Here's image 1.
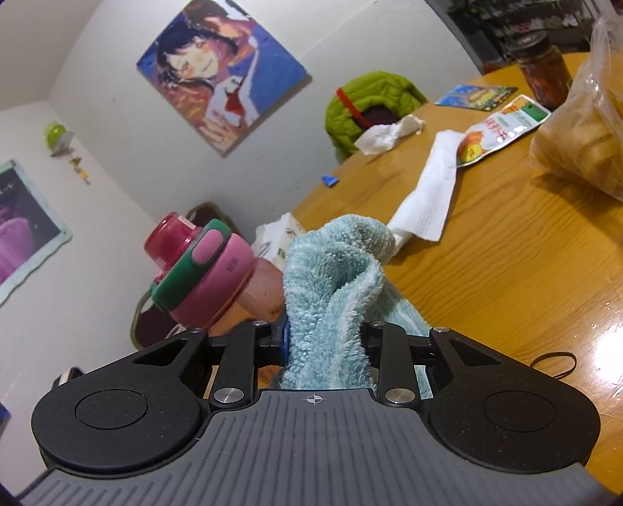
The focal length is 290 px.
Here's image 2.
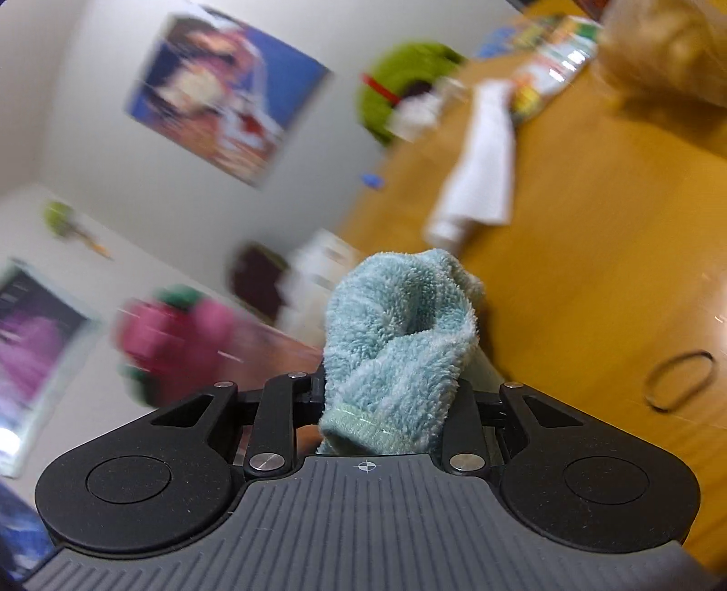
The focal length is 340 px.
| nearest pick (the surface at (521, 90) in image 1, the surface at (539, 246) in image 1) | the surface at (539, 246) in image 1 |
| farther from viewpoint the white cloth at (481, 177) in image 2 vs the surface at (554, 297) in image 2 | the white cloth at (481, 177) in image 2 |
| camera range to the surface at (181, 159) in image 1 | 1.573 m |
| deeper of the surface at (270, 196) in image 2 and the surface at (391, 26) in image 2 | the surface at (270, 196) in image 2 |
